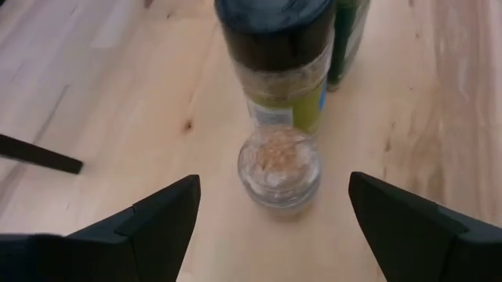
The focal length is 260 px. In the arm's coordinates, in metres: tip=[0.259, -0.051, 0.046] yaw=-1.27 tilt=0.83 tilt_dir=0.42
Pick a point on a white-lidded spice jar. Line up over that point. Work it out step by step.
White-lidded spice jar: pixel (279, 161)
Going straight down, the gripper lands at: (276, 188)
Error right in the picture ≈ 0.002 m
Error up in the picture ≈ 0.010 m
Picture right, in the arm's axes = (cos(yaw), sin(yaw)) = (cos(-1.27), sin(-1.27)) = (0.296, -0.955)
Picture up, in the arm's axes = (-sin(yaw), cos(yaw)) = (0.955, 0.296)
Move = error right × picture right + error up × picture up = 0.002 × (0.296, -0.955) + 0.010 × (0.955, 0.296) = (0.010, 0.001) m
New position = tip + move = (0.259, -0.051) + (0.010, 0.001) = (0.269, -0.050) m
Length of the move = √(0.010² + 0.001²) = 0.010 m
Already lined up (within 0.02 m)? 0.010 < 0.02, so yes
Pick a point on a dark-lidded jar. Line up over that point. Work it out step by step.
Dark-lidded jar: pixel (278, 30)
Going straight down, the gripper lands at: (276, 188)
Error right in the picture ≈ 0.005 m
Error up in the picture ≈ 0.037 m
Picture right, in the arm's axes = (cos(yaw), sin(yaw)) = (cos(-1.27), sin(-1.27)) = (0.296, -0.955)
Picture up, in the arm's axes = (-sin(yaw), cos(yaw)) = (0.955, 0.296)
Move = error right × picture right + error up × picture up = 0.005 × (0.296, -0.955) + 0.037 × (0.955, 0.296) = (0.037, 0.006) m
New position = tip + move = (0.259, -0.051) + (0.037, 0.006) = (0.296, -0.045) m
Length of the move = √(0.037² + 0.006²) = 0.037 m
Already lined up (within 0.02 m)? 0.037 ≥ 0.02, so no
